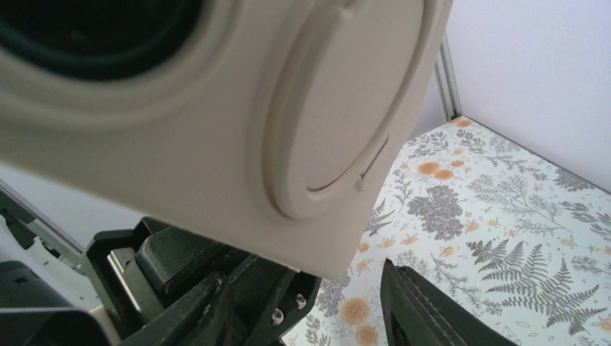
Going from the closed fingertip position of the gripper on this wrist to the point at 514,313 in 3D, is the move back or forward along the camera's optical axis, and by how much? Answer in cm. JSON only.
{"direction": "forward", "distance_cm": 26.0}

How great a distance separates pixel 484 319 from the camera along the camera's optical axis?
365 millimetres

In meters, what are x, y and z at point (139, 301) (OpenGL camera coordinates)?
(-0.058, -0.044, -0.107)

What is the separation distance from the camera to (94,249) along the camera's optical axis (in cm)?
12.1

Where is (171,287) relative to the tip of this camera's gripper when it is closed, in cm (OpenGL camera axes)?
(-4.7, -0.3, -0.7)

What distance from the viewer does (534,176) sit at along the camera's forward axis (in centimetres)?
49.4

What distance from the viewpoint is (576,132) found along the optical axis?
1.447ft

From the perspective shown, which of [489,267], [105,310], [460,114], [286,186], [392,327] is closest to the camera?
[286,186]

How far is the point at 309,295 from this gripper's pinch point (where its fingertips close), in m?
0.042

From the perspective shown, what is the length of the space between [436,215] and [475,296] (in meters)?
0.155

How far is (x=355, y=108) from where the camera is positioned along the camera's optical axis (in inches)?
2.73

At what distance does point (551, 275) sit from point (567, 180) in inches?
6.90

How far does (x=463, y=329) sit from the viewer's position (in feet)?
0.188

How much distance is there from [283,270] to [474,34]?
2.061ft

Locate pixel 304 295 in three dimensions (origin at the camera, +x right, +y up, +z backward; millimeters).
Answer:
(-1, -51, -133)

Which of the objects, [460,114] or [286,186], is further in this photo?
[460,114]

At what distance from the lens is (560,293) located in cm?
35.2

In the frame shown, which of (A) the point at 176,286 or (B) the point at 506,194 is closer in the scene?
(A) the point at 176,286

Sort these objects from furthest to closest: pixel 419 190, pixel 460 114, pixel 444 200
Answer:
pixel 460 114, pixel 419 190, pixel 444 200

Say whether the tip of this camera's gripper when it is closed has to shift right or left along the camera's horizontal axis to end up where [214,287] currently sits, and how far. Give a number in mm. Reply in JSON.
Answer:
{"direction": "left", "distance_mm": 26}

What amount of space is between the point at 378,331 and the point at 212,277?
1.274 feet

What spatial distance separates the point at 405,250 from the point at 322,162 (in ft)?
1.527

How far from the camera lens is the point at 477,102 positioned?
0.658 metres

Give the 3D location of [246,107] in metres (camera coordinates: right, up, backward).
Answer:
(-0.009, 0.011, -0.048)

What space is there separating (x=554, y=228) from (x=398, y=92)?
1.514ft

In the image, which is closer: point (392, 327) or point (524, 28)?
point (392, 327)

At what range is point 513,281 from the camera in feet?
1.261
